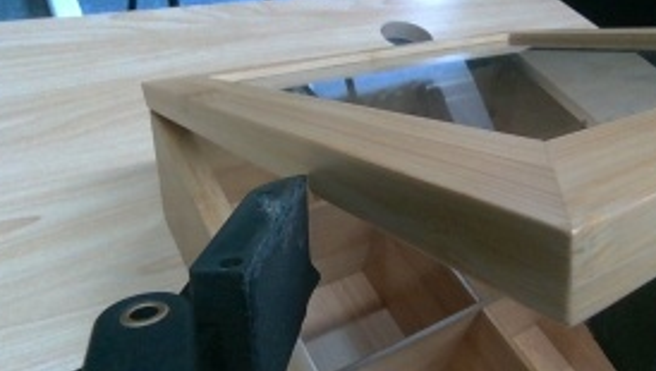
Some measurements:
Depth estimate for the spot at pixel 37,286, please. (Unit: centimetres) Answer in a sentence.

The spot at pixel 37,286 sits 26.1 centimetres from the camera.

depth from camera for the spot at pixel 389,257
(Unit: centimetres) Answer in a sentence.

Looking through the camera, the spot at pixel 389,257 is about 24.7 centimetres away.

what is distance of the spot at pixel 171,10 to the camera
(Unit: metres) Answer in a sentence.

From where the picture was taken, the spot at pixel 171,10 is about 0.450 metres away.

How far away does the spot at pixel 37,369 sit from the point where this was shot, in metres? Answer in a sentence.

The depth of the spot at pixel 37,369 is 0.233 metres.

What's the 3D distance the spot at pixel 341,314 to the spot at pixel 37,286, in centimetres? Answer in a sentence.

From the spot at pixel 341,314 to the spot at pixel 37,286 it is 14.3 centimetres.

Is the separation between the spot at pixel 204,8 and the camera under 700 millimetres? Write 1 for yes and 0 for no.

1

